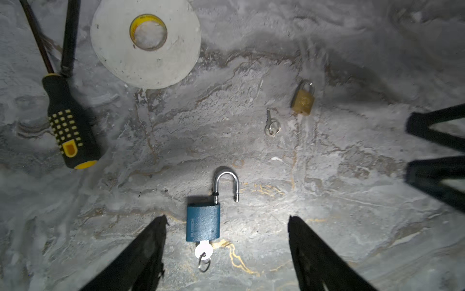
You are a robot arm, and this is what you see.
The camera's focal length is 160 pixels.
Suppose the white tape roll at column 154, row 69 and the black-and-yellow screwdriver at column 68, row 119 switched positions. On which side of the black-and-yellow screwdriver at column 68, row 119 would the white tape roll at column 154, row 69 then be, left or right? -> left
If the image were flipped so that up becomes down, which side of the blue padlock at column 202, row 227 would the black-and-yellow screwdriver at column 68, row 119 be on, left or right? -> left
